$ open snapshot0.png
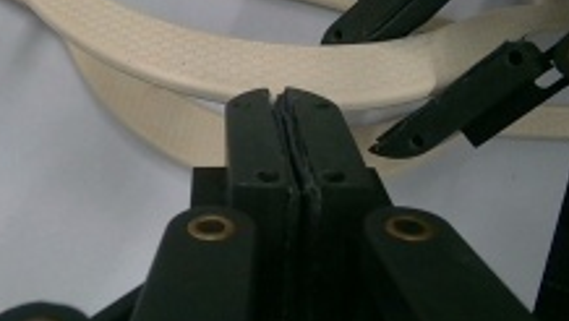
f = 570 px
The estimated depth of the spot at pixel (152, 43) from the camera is 113 mm.
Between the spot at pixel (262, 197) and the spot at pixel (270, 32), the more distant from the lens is the spot at pixel (270, 32).
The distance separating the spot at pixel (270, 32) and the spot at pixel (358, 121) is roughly 41 mm.
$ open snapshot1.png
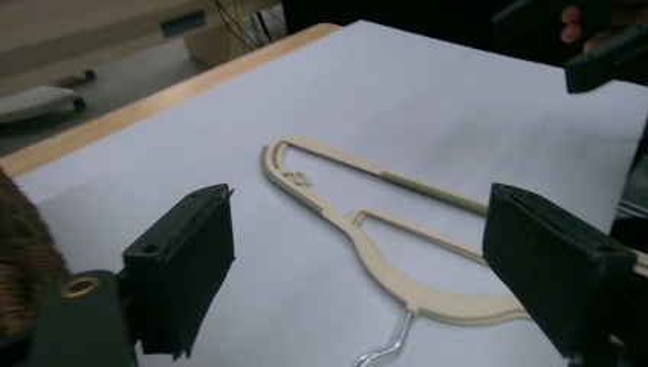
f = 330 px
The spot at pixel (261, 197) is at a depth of 325 mm.
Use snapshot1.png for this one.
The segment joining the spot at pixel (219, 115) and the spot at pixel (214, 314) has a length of 277 mm.
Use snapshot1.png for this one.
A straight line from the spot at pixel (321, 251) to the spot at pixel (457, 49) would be 470 mm long.
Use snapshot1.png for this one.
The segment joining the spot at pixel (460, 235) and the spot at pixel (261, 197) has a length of 186 mm.
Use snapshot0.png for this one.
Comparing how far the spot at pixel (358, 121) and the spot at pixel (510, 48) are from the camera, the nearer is the spot at pixel (510, 48).
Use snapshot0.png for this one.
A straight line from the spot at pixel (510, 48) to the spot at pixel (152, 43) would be 70 mm long.
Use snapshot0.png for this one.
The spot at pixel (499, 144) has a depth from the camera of 182 mm.
